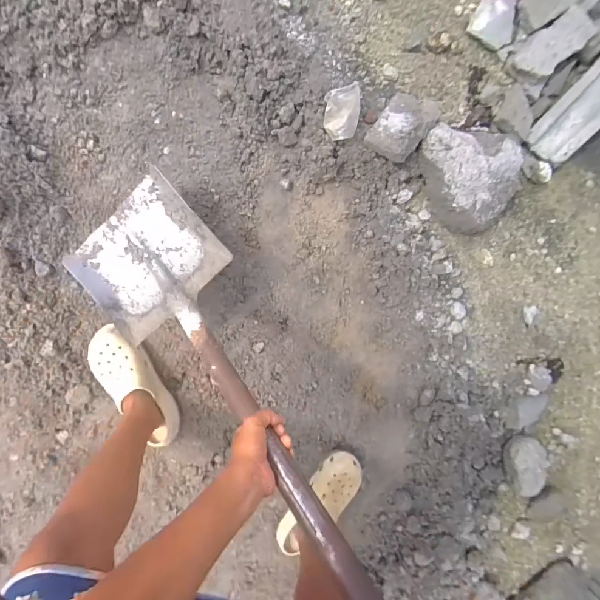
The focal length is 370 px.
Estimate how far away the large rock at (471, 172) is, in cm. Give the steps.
Edge pixels: (471, 130), (471, 234)
Actual span ≈ 20.5 cm
Span in the image = 234 - 130 = 104 px
Distance = focal length * actual span / span in the image = 370 * 20.5 / 104 = 72.9 cm
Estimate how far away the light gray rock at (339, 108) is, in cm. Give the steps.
Edge pixels: (343, 86), (339, 140)
Actual span ≈ 10.2 cm
Span in the image = sqrt((343 - 339)^2 + (140 - 86)^2) = 54 px
Distance = focal length * actual span / span in the image = 370 * 10.2 / 54 = 69.9 cm
